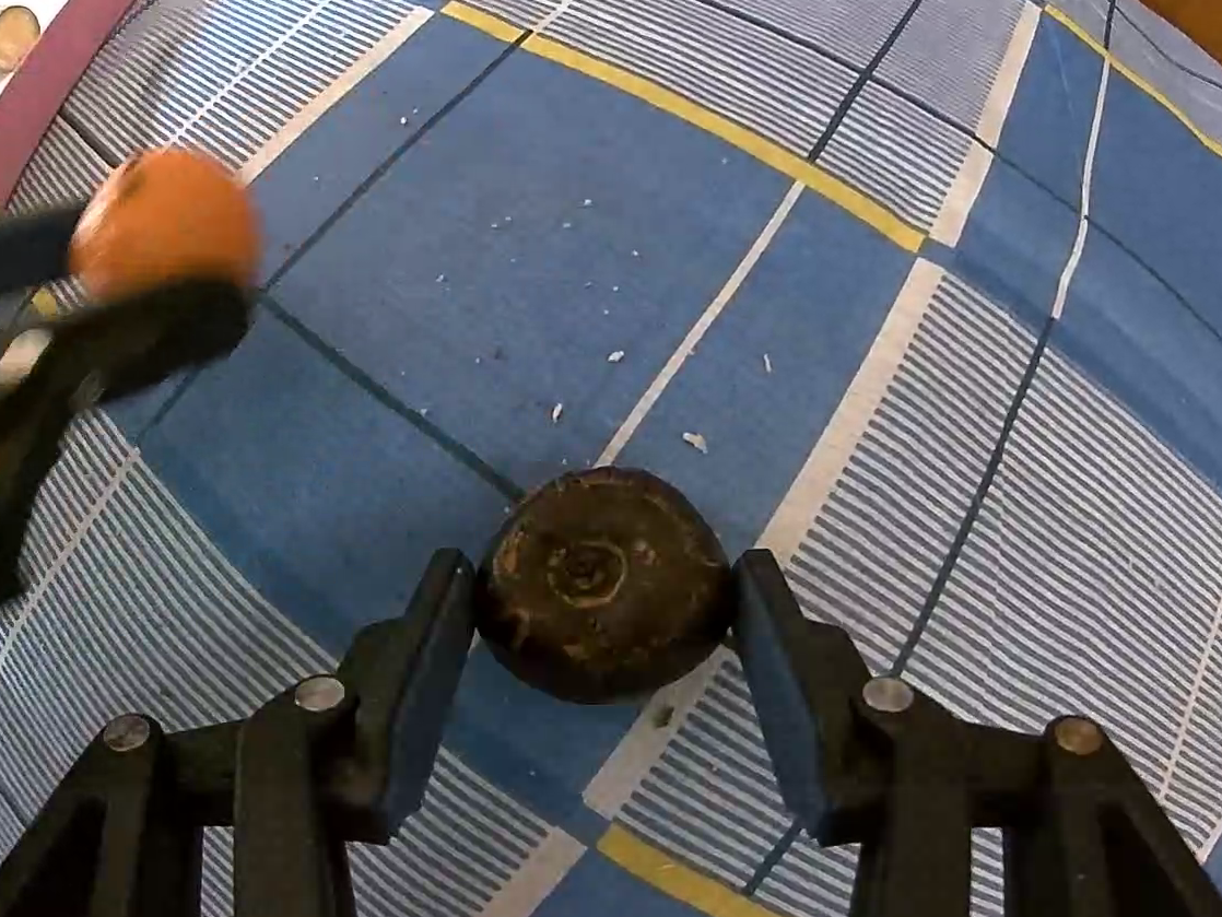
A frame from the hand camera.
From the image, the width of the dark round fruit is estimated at 4.3 cm.
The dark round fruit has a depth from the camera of 10.8 cm.
